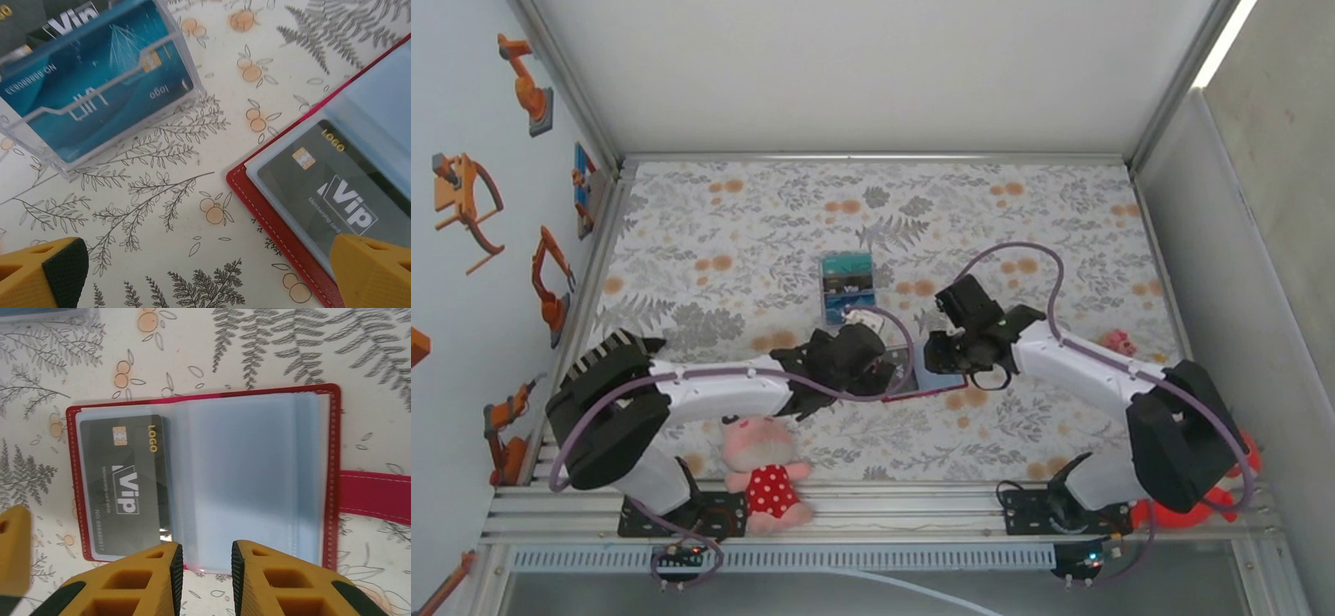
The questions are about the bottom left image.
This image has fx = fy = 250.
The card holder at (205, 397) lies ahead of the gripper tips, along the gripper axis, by 7.3 cm.
